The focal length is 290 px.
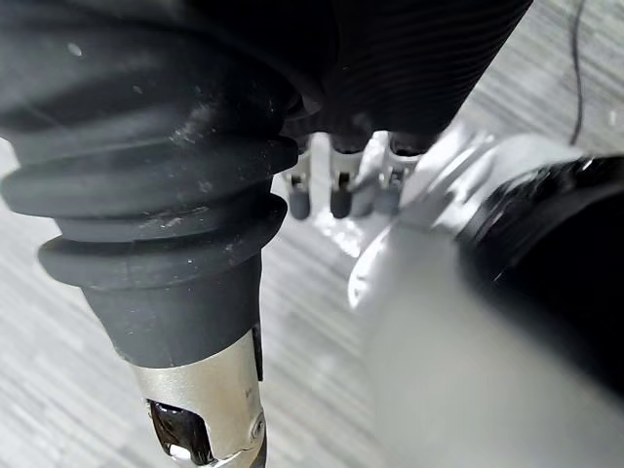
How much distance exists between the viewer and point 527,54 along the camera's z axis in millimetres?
468

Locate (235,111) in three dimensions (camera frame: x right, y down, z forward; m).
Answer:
(-0.013, -0.025, 0.053)

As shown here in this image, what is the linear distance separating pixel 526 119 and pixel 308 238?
0.416 meters

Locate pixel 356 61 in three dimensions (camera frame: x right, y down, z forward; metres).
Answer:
(0.012, -0.043, 0.068)

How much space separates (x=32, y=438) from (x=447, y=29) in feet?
4.092

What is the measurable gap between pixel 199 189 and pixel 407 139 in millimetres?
85

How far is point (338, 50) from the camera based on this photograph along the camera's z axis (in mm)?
63

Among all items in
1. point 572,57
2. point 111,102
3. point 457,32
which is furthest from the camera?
point 572,57

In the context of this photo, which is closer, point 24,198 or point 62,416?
point 24,198

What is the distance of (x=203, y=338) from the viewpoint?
0.222ft

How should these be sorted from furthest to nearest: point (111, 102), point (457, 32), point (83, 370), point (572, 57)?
point (83, 370) → point (572, 57) → point (457, 32) → point (111, 102)

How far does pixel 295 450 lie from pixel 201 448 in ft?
2.380

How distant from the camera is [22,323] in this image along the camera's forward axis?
0.711 m

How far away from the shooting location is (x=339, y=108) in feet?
0.285

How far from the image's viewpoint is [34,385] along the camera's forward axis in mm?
758

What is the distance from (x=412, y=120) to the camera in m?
0.093

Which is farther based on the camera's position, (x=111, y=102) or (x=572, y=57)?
(x=572, y=57)

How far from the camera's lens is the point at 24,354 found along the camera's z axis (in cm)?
73.6

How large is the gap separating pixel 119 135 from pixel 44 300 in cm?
87.3

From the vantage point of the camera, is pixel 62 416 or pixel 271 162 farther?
pixel 62 416

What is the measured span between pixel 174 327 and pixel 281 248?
50.8 centimetres

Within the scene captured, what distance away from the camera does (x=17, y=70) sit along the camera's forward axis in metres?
0.039

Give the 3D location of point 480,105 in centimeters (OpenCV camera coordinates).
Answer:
(29.1, -23.5, 48.8)
